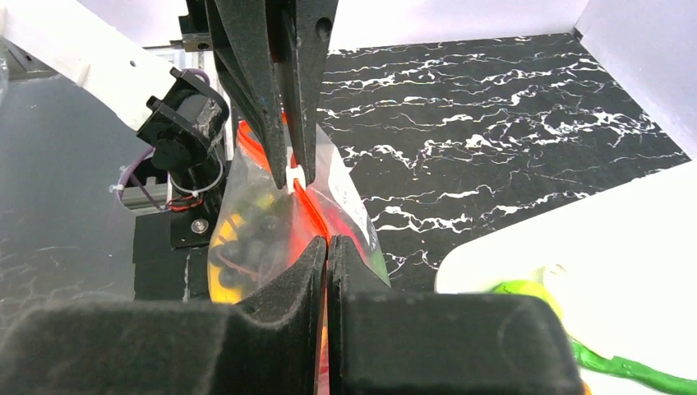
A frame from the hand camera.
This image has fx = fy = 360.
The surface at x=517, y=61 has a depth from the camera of 68.0 cm.
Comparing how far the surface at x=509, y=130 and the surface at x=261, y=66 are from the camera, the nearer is the surface at x=261, y=66.
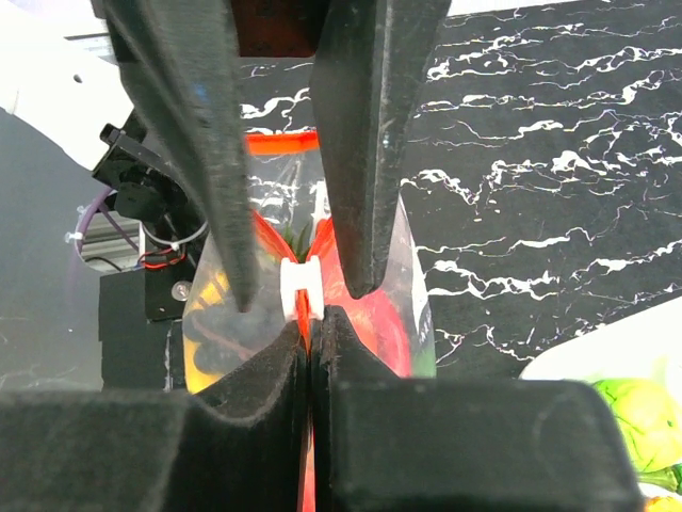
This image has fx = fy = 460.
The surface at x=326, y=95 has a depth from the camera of 13.5 cm.
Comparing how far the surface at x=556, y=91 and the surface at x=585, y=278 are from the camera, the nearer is the surface at x=585, y=278.
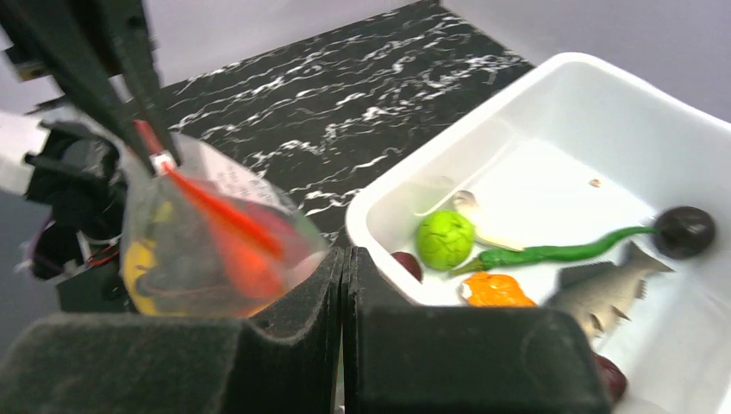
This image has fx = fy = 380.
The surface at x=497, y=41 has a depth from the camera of 76.4 cm.
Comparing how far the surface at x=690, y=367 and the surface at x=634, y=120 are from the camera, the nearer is the surface at x=690, y=367.
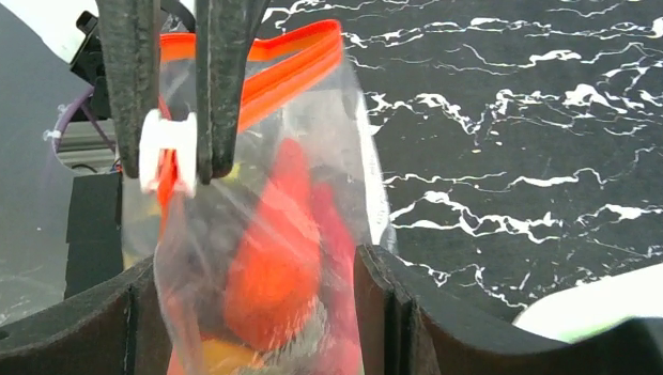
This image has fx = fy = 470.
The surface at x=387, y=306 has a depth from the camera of 10.1 cm.
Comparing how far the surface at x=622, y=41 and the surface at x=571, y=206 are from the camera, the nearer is the surface at x=571, y=206.
